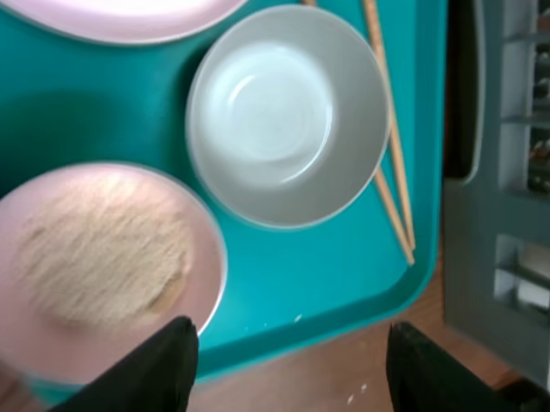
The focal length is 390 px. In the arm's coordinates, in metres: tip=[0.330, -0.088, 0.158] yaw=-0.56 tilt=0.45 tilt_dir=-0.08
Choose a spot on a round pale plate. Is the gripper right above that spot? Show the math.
Round pale plate: at (58, 353)
Where the gripper would land: (201, 211)
Offset right in the picture ≈ -0.079 m
Offset up in the picture ≈ -0.075 m
Picture right, in the arm's axes = (cos(yaw), sin(yaw)) = (cos(-0.56), sin(-0.56)) = (0.847, -0.531)
Picture up, in the arm's axes = (-sin(yaw), cos(yaw)) = (0.531, 0.847)
Move = offset right × picture right + offset up × picture up = -0.079 × (0.847, -0.531) + (-0.075) × (0.531, 0.847) = (-0.107, -0.022) m
Target = tip + move = (0.330, -0.088) + (-0.107, -0.022) = (0.223, -0.110) m
Distance to move = √((-0.107)² + (-0.022)²) = 0.109 m
Lined up (within 0.02 m)? 0.109 ≥ 0.02, so no
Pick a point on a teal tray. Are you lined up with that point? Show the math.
Teal tray: at (47, 100)
Where the gripper would land: (201, 211)
Offset right in the picture ≈ -0.071 m
Offset up in the picture ≈ 0.057 m
Picture right, in the arm's axes = (cos(yaw), sin(yaw)) = (cos(-0.56), sin(-0.56)) = (0.847, -0.531)
Picture up, in the arm's axes = (-sin(yaw), cos(yaw)) = (0.531, 0.847)
Move = offset right × picture right + offset up × picture up = -0.071 × (0.847, -0.531) + 0.057 × (0.531, 0.847) = (-0.030, 0.086) m
Target = tip + move = (0.330, -0.088) + (-0.030, 0.086) = (0.300, -0.002) m
Distance to move = √((-0.030)² + 0.086²) = 0.091 m
Lined up (within 0.02 m)? 0.091 ≥ 0.02, so no
